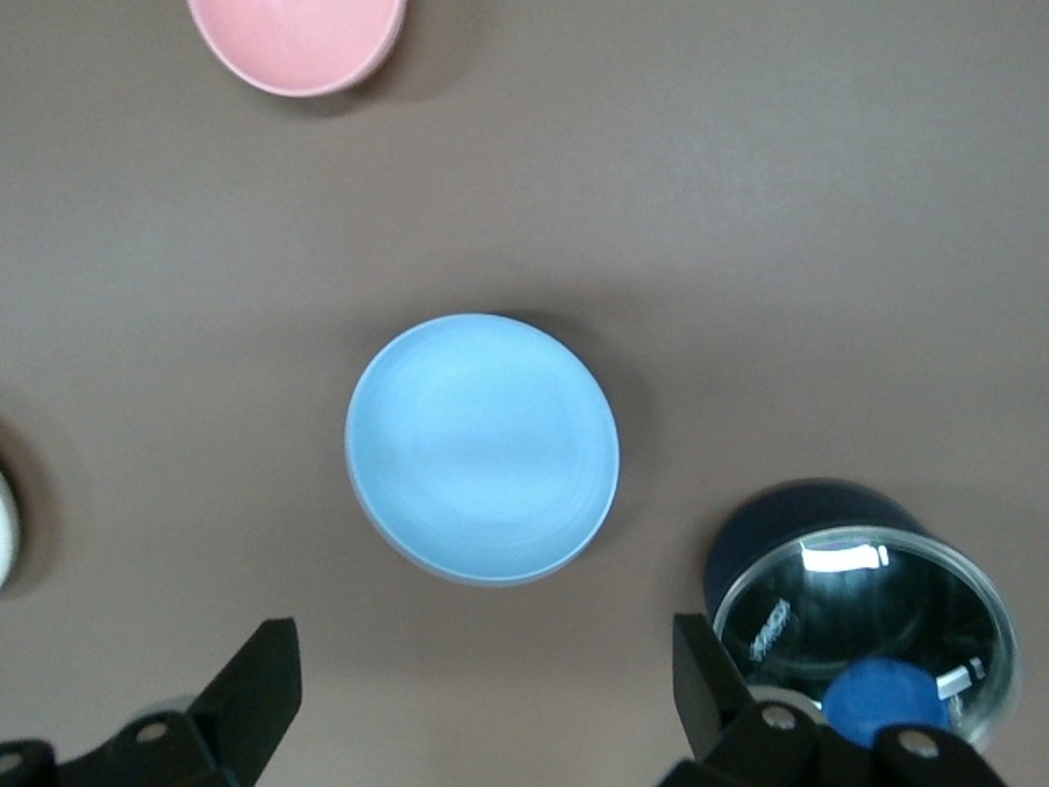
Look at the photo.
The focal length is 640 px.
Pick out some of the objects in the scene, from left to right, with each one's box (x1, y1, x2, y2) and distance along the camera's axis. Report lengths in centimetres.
white bowl: [0, 474, 20, 589], 54.5 cm
pink bowl: [188, 0, 406, 97], 42.5 cm
blue plate: [346, 315, 620, 585], 47.8 cm

